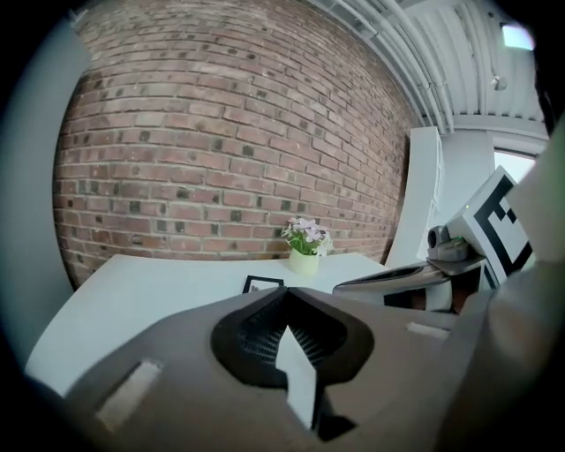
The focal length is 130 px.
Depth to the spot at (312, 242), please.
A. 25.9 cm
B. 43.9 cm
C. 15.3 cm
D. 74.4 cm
B
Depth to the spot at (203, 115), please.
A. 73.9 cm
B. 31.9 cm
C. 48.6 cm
B
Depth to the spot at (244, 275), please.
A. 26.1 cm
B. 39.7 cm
B
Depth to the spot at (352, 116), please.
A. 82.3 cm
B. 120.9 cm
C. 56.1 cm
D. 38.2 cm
C
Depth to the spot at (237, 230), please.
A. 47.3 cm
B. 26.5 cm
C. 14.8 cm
A
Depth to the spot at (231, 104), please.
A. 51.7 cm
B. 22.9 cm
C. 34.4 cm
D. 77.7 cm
C
